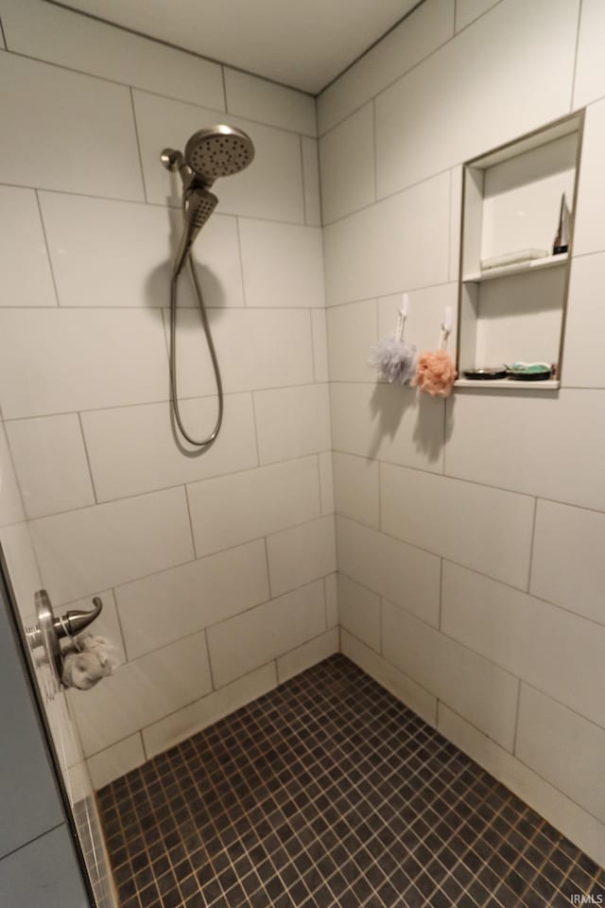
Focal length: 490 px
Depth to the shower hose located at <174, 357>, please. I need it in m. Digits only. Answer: 1.470
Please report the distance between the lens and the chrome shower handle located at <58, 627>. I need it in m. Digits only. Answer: 0.869
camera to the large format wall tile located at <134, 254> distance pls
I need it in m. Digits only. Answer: 1.385
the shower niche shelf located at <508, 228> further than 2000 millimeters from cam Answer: no
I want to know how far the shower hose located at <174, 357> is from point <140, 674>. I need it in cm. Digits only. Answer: 101.3
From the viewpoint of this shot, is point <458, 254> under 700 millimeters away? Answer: no
